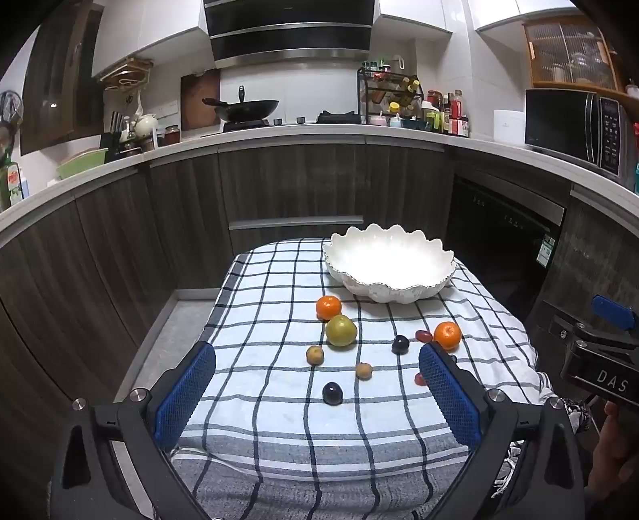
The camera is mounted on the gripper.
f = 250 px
Q1. For the point at (276, 411) and the point at (161, 333), which is farther from the camera?
A1. The point at (161, 333)

Q2. What's the range from the camera to the point at (214, 148)?
A2. Roughly 851 millimeters

Q3. Tell me if the point at (499, 237) is beyond 1000 millimeters from the camera. (Y/N)
A3. N

Q4. The point at (493, 190) — depth?
A4. Roughly 672 millimeters

Q5. Please tell me the depth of the point at (203, 195) as seen from the camera.
A5. Roughly 942 millimeters

